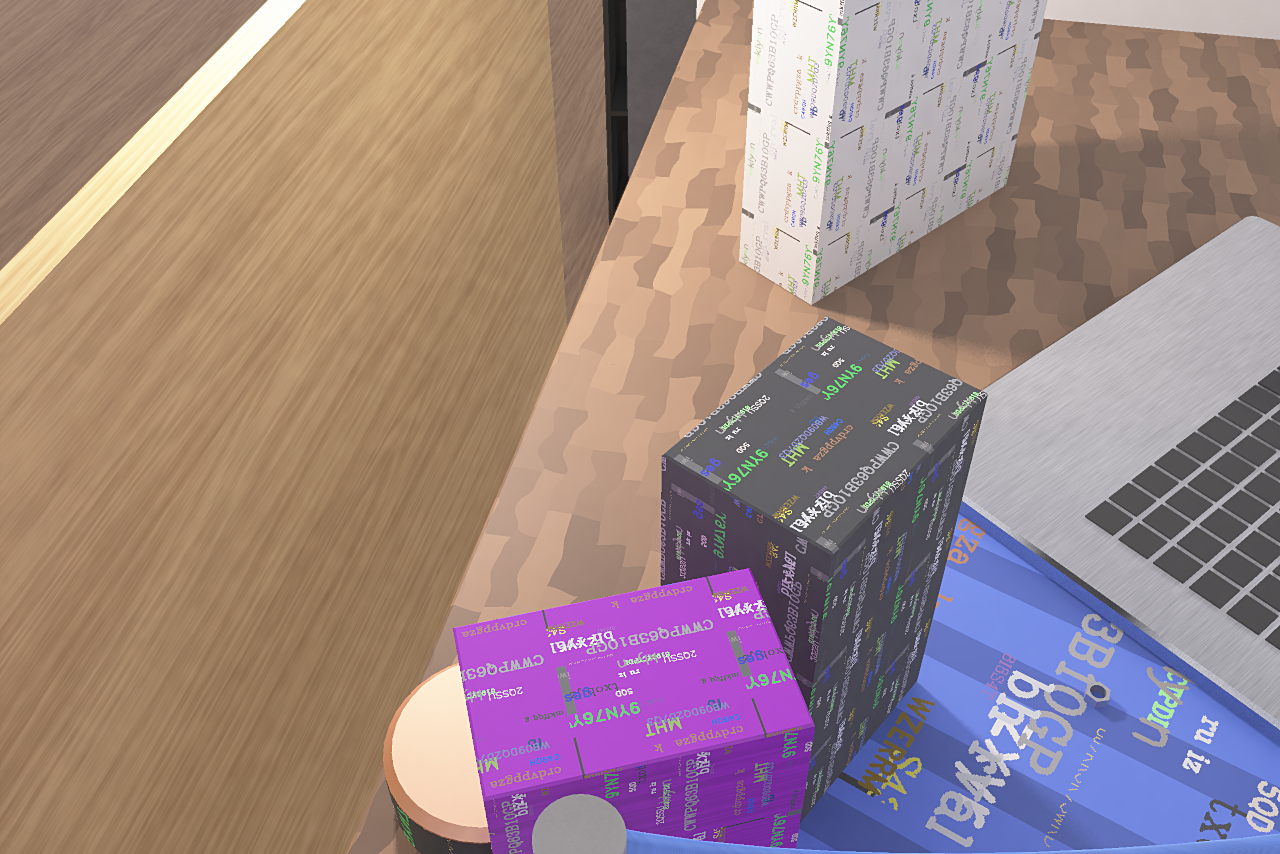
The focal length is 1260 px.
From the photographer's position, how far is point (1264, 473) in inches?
24.68

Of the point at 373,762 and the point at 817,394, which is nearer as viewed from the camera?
the point at 817,394

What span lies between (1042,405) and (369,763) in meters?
0.58

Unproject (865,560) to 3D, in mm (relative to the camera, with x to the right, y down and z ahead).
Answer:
(74, 44, 412)

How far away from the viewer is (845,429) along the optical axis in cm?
42.2

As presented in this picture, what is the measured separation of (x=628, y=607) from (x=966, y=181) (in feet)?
1.71

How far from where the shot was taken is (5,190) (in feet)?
8.06

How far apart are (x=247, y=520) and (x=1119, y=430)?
1.552ft

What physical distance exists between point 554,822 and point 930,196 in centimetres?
62.3

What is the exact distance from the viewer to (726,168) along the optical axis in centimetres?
86.2

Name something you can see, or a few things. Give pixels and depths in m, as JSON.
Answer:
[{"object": "box", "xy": [830, 518], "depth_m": 0.393}]

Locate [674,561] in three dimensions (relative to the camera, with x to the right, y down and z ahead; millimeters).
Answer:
(12, 48, 445)

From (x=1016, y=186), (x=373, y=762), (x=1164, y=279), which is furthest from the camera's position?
(x=373, y=762)

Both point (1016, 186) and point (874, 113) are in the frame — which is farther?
point (1016, 186)

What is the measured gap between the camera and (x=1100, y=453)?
638 mm

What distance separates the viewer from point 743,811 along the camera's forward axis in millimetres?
367

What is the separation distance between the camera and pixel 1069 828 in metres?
0.50

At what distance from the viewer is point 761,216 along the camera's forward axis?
0.75 metres
